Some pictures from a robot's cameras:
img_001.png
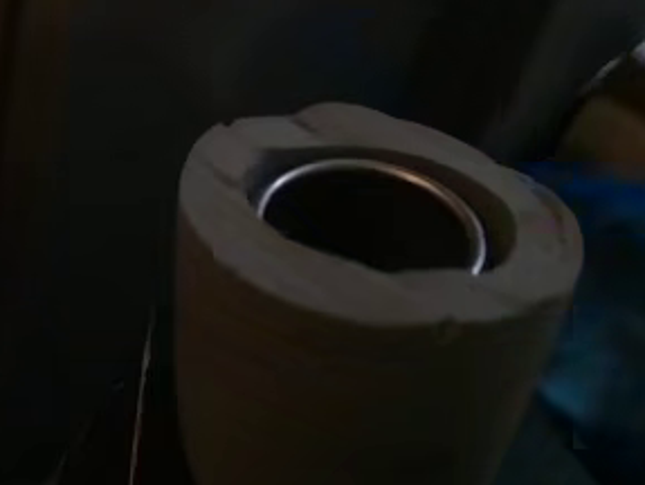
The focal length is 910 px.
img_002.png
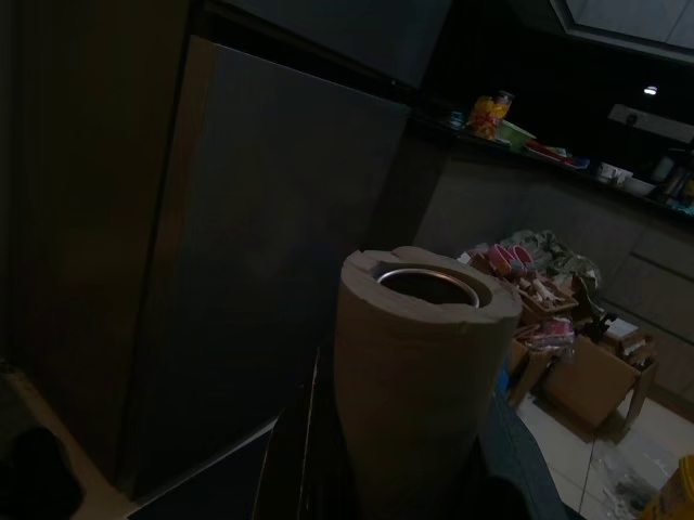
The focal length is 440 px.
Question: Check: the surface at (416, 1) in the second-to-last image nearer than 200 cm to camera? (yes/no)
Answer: Yes

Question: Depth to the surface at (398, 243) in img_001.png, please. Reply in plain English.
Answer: From the lens, the surface at (398, 243) in img_001.png is about 8 cm away.

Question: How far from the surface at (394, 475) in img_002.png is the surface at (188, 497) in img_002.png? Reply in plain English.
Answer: The segment joining the surface at (188, 497) in img_002.png and the surface at (394, 475) in img_002.png has a length of 96 cm.

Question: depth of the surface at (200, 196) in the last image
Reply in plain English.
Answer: From where the picture was taken, the surface at (200, 196) in the last image is about 56 cm away.

